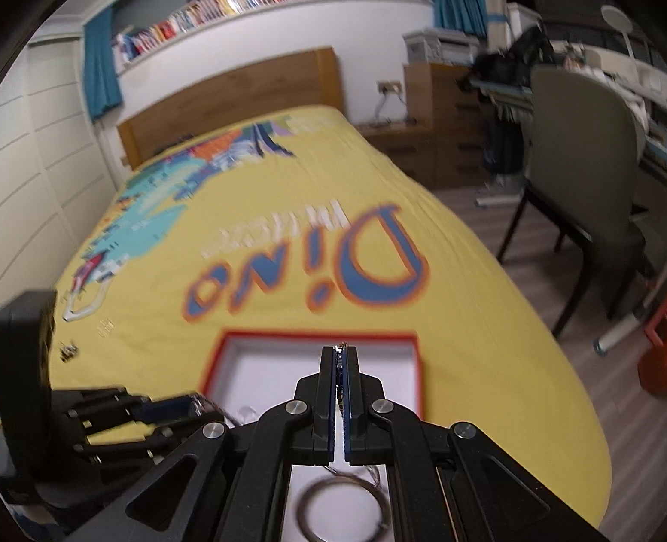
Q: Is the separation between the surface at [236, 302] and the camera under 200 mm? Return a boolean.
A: false
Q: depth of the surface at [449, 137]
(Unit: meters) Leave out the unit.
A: 1.346
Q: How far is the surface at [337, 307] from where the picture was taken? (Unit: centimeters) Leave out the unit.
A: 30.6
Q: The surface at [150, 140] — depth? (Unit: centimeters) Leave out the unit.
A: 136.4
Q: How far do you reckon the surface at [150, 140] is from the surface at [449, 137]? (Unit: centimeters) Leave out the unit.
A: 197.4
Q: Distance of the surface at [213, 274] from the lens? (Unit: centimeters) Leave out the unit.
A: 39.9
